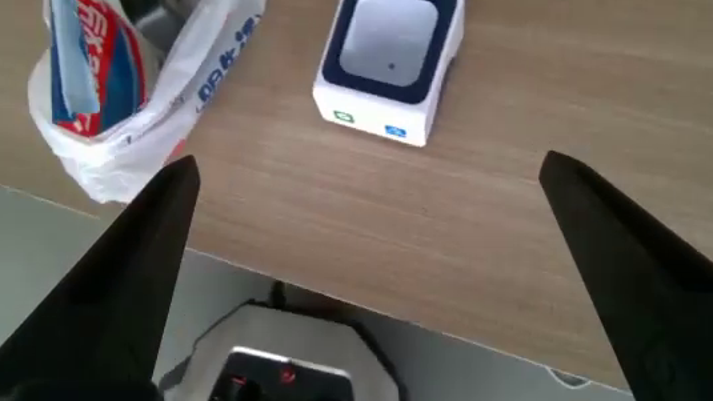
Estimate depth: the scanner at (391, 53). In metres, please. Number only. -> 0.326
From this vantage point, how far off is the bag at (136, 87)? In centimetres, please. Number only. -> 34.3
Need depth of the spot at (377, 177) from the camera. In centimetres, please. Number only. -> 36.7
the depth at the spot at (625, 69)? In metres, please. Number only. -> 0.355
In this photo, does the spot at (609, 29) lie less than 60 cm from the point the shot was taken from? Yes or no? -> yes
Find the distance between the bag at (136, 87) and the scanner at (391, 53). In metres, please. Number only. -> 0.207
